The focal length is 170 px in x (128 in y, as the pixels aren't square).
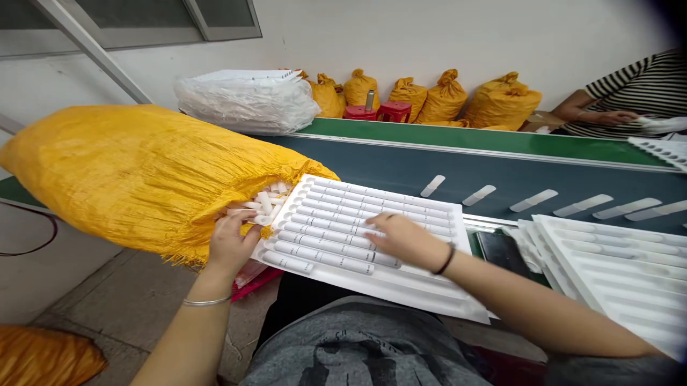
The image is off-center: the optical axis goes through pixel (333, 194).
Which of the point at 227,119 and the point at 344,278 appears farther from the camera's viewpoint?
the point at 227,119

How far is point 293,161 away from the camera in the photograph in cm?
49.5

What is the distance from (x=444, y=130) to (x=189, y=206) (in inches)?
42.85

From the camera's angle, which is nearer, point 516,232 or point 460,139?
point 516,232

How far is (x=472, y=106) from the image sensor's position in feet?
5.950

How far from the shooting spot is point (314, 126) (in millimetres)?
869

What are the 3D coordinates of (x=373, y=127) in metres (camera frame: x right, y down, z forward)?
(0.206, -0.454, 0.859)

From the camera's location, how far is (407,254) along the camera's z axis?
0.719 ft

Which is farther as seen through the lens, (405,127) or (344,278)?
(405,127)

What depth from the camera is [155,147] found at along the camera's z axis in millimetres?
473

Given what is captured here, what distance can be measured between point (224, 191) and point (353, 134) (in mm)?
701

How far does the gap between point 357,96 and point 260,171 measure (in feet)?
6.694

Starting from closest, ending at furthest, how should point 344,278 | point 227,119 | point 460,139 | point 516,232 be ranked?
point 344,278, point 516,232, point 227,119, point 460,139

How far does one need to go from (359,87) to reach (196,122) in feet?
6.234

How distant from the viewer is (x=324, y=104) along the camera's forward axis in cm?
174.8

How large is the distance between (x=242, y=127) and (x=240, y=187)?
474 mm

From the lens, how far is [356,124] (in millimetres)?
874

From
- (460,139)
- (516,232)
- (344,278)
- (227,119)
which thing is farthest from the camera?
(460,139)

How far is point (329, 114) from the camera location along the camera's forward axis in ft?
5.992

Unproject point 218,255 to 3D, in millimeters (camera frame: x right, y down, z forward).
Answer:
(-173, 122, 254)

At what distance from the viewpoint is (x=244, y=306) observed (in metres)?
0.858

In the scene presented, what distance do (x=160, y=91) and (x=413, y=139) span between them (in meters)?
1.151

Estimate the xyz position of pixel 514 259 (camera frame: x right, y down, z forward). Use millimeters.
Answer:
(430, 204, 397)
